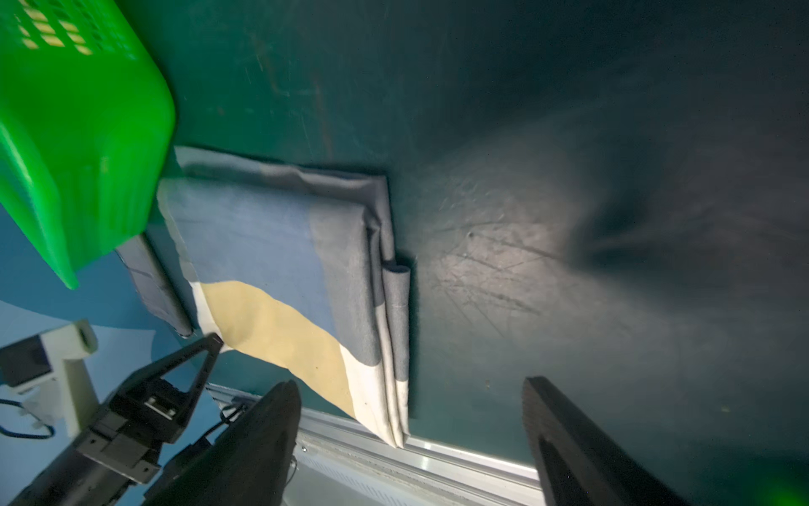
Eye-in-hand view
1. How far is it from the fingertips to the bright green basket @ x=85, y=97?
256 mm.
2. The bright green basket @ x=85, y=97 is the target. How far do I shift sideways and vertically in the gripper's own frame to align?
Left by 201 mm, up by 86 mm.
